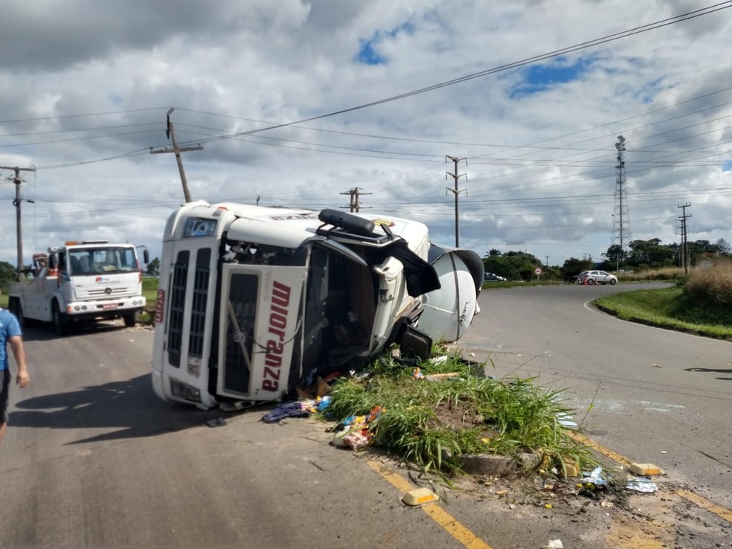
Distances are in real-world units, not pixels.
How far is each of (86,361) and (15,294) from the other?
1138 centimetres

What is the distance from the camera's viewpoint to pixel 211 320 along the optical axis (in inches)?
273

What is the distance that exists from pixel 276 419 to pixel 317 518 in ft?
8.43

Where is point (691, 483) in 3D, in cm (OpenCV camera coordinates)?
(254, 163, 500)

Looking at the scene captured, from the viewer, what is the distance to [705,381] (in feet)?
31.2

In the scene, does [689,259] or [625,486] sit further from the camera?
[689,259]

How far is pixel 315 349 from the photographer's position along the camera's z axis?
7.80 meters

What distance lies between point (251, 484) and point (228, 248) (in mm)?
2994

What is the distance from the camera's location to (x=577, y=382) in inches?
364

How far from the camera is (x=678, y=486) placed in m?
4.92

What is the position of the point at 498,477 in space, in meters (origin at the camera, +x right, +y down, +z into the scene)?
(1.03, 1.59, 5.01)

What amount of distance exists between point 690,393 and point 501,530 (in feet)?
18.3

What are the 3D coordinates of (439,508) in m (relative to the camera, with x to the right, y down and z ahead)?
(0.51, 1.63, 4.48)

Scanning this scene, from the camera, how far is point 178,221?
763cm

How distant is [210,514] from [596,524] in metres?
2.64

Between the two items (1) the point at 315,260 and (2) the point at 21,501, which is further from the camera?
(1) the point at 315,260

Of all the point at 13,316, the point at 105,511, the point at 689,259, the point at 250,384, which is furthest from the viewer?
the point at 689,259

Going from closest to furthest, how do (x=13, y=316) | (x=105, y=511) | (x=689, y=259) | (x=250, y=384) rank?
(x=105, y=511) < (x=13, y=316) < (x=250, y=384) < (x=689, y=259)

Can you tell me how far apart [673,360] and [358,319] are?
668cm

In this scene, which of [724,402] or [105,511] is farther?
[724,402]

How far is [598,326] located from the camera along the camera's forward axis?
18.6 meters

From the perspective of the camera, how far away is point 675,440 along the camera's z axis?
6.22m

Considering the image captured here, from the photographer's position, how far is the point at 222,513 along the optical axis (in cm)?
455
